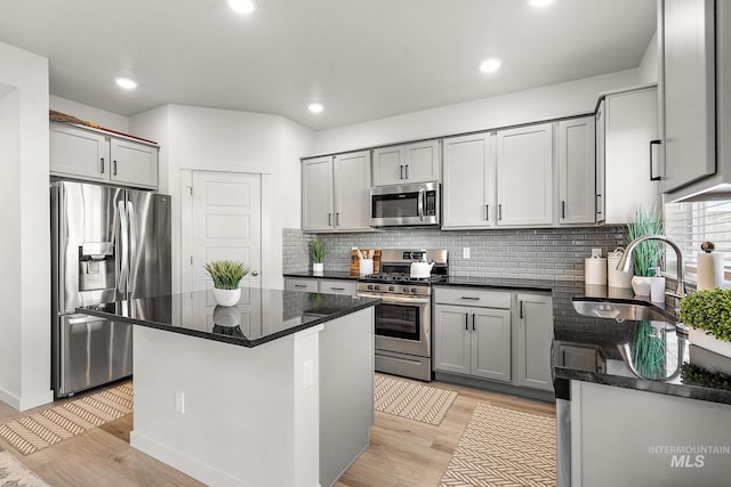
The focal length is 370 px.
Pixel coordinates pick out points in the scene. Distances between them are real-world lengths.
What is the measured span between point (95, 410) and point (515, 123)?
4404 mm

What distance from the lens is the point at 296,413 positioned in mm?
1680

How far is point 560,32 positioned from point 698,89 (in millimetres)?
2015

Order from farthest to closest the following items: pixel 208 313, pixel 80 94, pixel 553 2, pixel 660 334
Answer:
pixel 80 94 > pixel 553 2 > pixel 208 313 > pixel 660 334

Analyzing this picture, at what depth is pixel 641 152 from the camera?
2629mm

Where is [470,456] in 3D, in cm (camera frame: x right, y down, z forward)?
(64, 130, 225)

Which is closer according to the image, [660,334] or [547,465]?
[660,334]

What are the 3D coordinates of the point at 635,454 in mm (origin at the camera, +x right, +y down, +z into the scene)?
(718, 562, 981)

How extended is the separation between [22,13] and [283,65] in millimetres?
1722

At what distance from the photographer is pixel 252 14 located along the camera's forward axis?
2436 mm

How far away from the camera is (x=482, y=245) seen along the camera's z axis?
12.8 feet

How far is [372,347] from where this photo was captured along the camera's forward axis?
2387 mm

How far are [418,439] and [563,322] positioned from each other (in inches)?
53.7

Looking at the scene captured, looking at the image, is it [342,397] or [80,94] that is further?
[80,94]

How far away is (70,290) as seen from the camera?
3.05 metres

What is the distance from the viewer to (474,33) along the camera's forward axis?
264 cm

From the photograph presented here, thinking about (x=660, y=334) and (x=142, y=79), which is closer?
(x=660, y=334)

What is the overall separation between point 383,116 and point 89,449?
13.1ft

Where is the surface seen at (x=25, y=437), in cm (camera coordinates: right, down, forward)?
(-227, 129, 246)

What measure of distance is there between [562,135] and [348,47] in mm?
1968

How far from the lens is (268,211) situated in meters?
4.34

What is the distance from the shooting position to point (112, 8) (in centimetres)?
239

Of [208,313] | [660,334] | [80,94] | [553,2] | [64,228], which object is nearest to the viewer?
[660,334]
